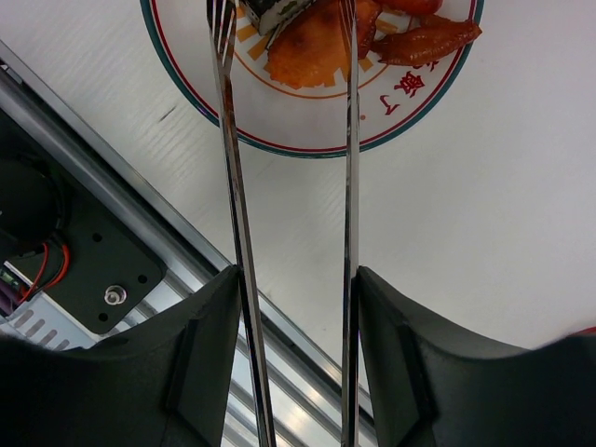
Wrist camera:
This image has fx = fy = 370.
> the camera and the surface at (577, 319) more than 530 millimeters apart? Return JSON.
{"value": false}
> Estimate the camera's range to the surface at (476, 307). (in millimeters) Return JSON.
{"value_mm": 276}
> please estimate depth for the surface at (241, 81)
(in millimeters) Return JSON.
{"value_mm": 227}
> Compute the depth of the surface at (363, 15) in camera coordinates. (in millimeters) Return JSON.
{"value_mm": 214}
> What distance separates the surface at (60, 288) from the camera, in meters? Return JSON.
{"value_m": 0.245}
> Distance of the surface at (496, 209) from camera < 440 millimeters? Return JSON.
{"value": true}
